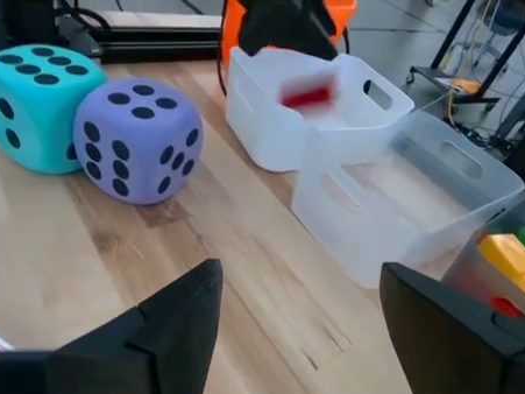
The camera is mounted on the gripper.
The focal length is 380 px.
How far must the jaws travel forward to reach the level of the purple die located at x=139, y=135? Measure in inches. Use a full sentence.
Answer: Depth-wise, along the approach, the purple die located at x=139, y=135 lies in front of the fingers by 7.2 in.
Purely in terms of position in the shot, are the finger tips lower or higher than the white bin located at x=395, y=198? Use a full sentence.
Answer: The finger tips are lower in the shot.
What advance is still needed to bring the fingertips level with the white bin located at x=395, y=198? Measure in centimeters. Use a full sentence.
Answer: Measured along the approach axis, the fingertips are short of the white bin located at x=395, y=198 by 31.7 cm.
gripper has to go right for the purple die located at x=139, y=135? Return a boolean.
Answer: False
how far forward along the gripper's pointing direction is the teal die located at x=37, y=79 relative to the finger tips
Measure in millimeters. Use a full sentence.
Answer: Counting only the direction the gripper points, the teal die located at x=37, y=79 is ahead of the jaw tips by 205 mm.
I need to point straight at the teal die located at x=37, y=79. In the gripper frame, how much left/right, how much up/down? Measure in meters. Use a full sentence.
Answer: The in-plane displacement from the gripper axis to the teal die located at x=37, y=79 amounts to 0.184 m left and 0.049 m up.
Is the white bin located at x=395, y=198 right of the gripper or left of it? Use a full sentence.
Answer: In this image, the white bin located at x=395, y=198 sits on the gripper's right.
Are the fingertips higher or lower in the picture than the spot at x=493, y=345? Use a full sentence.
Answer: In the picture, the fingertips appear higher than the spot at x=493, y=345.
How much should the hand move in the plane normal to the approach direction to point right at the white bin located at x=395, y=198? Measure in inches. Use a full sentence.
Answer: In the gripper's own frame, pointing the fingers straight at the white bin located at x=395, y=198 calls for a shift of 5.4 in right and 3.3 in down.
